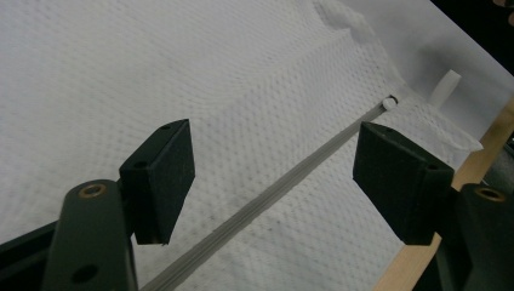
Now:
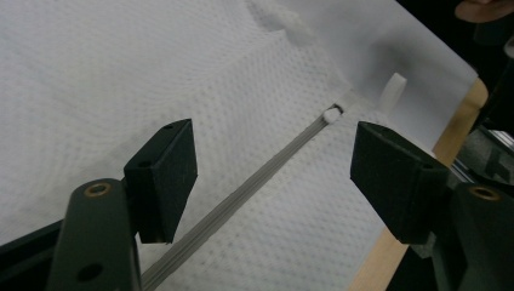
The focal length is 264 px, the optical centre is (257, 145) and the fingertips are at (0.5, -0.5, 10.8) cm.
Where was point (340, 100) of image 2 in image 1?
[395, 92]
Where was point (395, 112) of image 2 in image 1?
[446, 105]
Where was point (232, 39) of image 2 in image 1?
[303, 33]
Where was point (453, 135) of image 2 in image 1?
[493, 138]
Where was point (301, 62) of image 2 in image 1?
[362, 57]
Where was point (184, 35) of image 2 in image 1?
[264, 28]
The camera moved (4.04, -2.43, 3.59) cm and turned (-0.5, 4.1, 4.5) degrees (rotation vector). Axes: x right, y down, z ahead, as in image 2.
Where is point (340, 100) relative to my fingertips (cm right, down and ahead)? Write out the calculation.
Match in image 1: (395, 92)
Lens distortion: small
Corrected for the turn = (395, 92) rotated by (0.5, -4.1, -4.5) degrees = (368, 82)
Shift in x = 368 - 340 = 28 px
Pixels from centre = 368 - 257 = 111 px
Depth = (focal length · move right - pixels from centre · move ahead) / shift = (264 · 4.04 - 111 · 3.59) / 28 = (1066.56 - 398.49) / 28 = 668.07 / 28 = 23.9 cm
Right of the camera = (x - centre x) · depth / focal length = (340 - 257) · 23.9 / 264 = 7.5 cm
Down from the camera = (y - centre y) · depth / focal length = (100 - 145) · 23.9 / 264 = -4.1 cm
From the fingertips = (right, down, depth) - fingertips = (7.5, -4.1, 23.9) - (0.5, -0.5, 10.8) = (7.0, -3.6, 13.1) cm
Between the fingers? no
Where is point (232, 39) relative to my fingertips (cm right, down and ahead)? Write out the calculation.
Match in image 1: (303, 33)
Lens distortion: small
Corrected for the turn = (303, 33) rotated by (0.5, -4.1, -4.5) degrees = (275, 29)
Shift in x = 275 - 232 = 43 px
Pixels from centre = 275 - 257 = 18 px
Depth = (focal length · move right - pixels from centre · move ahead) / shift = (264 · 4.04 - 18 · 3.59) / 43 = (1066.56 - 64.62) / 43 = 1001.94 / 43 = 23.3 cm
Right of the camera = (x - centre x) · depth / focal length = (232 - 257) · 23.3 / 264 = -2.2 cm
Down from the camera = (y - centre y) · depth / focal length = (39 - 145) · 23.3 / 264 = -9.4 cm
From the fingertips = (right, down, depth) - fingertips = (-2.2, -9.4, 23.3) - (0.5, -0.5, 10.8) = (-2.7, -8.9, 12.5) cm
Between the fingers? no
